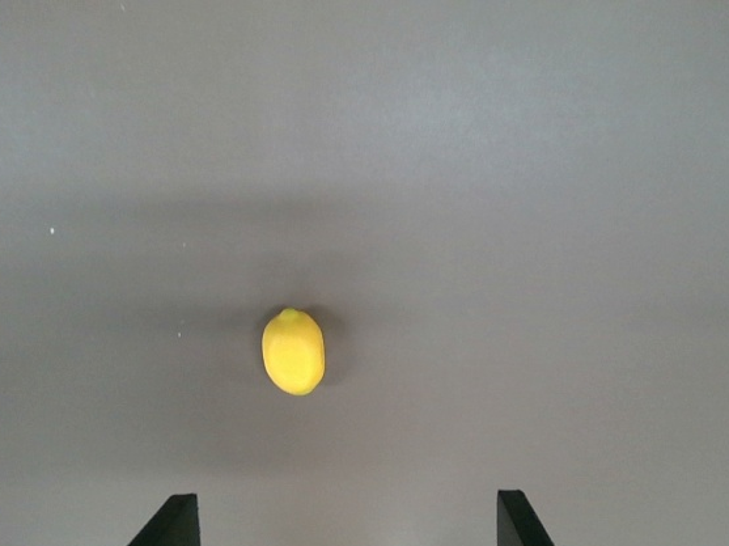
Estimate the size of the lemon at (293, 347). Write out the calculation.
Actual size ≈ 8.5 cm
Edge pixels: (293, 308), (293, 393)
Size in pixels = 393 - 308 = 85 px
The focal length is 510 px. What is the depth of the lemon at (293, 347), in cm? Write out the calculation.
Distance = focal length * actual size / size in pixels = 510 * 8.5 / 85 = 51.0 cm
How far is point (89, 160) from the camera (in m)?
0.484
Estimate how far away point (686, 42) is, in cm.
45.7
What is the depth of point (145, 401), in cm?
56.5
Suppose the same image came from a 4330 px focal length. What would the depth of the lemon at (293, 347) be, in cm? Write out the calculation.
Distance = focal length * actual size / size in pixels = 4330 * 8.5 / 85 = 433.0 cm
